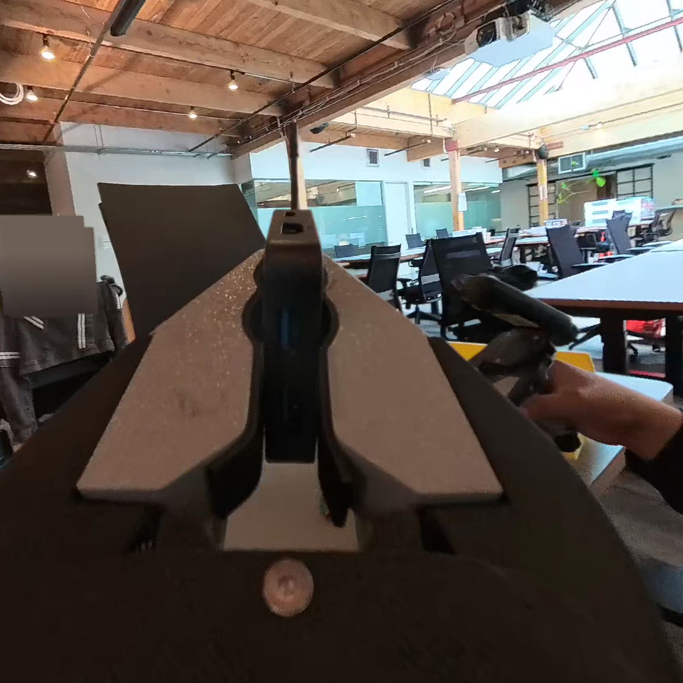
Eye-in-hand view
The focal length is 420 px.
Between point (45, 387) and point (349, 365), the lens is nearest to point (349, 365).
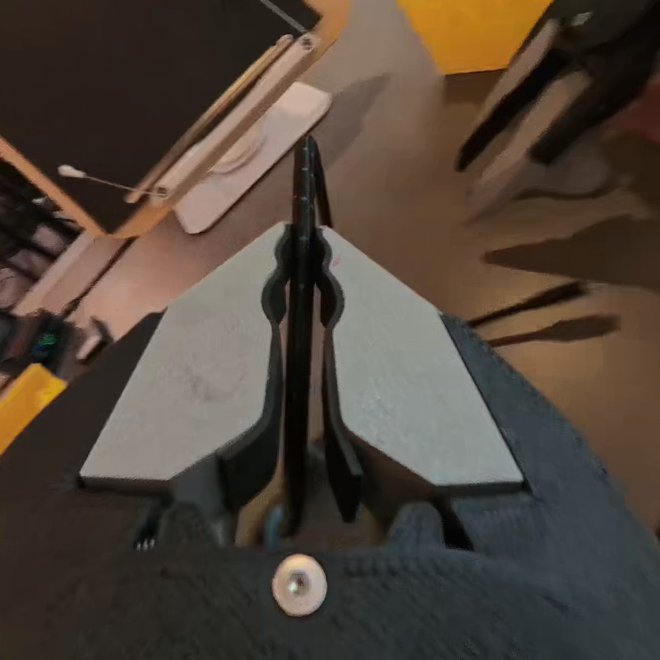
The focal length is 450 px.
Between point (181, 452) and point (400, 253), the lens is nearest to point (181, 452).
